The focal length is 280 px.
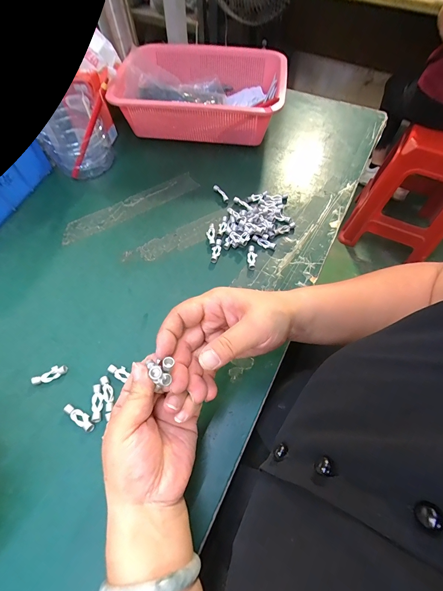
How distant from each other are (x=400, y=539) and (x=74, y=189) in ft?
1.82

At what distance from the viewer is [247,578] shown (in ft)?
0.51

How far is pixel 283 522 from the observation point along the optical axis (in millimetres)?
159

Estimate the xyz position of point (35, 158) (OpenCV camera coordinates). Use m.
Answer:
(-0.304, -0.224, 0.453)

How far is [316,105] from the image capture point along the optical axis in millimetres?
577

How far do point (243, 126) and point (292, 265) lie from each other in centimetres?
26.0

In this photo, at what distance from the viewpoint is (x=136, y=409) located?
20.9cm

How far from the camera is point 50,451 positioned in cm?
27.6

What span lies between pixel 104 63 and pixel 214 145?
209mm

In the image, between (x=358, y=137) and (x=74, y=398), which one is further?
(x=358, y=137)

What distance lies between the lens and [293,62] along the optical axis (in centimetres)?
176.1

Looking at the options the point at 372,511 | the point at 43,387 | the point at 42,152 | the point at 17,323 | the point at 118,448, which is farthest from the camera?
the point at 42,152

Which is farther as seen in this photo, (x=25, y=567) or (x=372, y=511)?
(x=25, y=567)

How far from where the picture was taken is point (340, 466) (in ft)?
0.50

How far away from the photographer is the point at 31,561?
237 mm

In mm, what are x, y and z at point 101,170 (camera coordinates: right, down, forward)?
(-211, -219, 485)

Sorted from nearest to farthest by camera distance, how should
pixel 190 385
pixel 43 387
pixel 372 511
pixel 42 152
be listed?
pixel 372 511 < pixel 190 385 < pixel 43 387 < pixel 42 152

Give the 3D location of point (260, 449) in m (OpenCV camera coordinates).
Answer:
(0.039, 0.153, 0.275)

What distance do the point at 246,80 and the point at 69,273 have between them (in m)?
0.51

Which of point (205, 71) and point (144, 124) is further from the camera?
point (205, 71)

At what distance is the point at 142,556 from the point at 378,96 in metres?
2.29

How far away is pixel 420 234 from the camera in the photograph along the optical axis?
1.17 meters

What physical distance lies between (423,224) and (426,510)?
176.7cm
